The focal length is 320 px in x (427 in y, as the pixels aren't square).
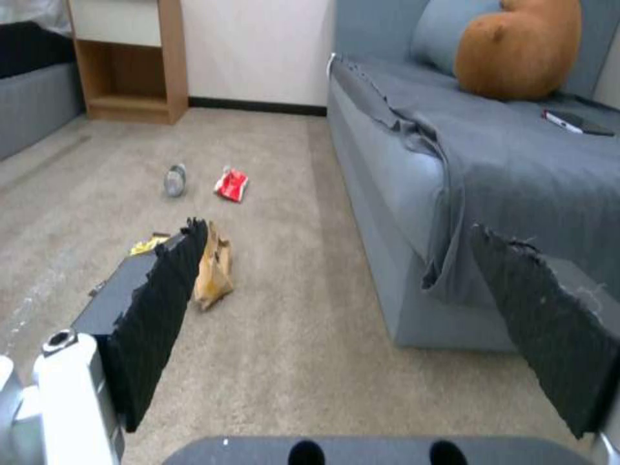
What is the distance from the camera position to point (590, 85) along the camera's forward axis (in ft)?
3.633

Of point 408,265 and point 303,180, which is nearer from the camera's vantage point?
point 408,265

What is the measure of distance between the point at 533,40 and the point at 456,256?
668 millimetres

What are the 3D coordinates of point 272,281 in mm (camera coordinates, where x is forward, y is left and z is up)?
(748, 92, -85)

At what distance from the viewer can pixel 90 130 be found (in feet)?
4.649

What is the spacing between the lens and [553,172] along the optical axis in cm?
45.7

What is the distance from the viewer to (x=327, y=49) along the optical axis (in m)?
1.795

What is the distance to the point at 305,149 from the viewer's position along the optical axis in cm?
147.1

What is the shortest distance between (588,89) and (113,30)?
6.313 feet

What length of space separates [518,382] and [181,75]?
1.785m

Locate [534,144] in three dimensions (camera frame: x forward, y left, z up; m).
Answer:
(0.549, -0.393, 0.119)

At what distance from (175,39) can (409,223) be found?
1.575m

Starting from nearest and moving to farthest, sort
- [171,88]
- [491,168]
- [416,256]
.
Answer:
[491,168] → [416,256] → [171,88]

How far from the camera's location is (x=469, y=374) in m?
0.589

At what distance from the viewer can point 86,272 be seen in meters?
0.720

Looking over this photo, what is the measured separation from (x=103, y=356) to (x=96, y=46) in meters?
1.950

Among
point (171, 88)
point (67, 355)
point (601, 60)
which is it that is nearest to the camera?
point (67, 355)

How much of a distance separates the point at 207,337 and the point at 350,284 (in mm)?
339

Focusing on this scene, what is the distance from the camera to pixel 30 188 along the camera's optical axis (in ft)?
3.236

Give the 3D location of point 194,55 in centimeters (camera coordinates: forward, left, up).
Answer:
(175.7, 65.4, 75.5)

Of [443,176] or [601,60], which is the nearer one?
[443,176]

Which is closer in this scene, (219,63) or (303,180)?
(303,180)

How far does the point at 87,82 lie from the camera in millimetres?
1493
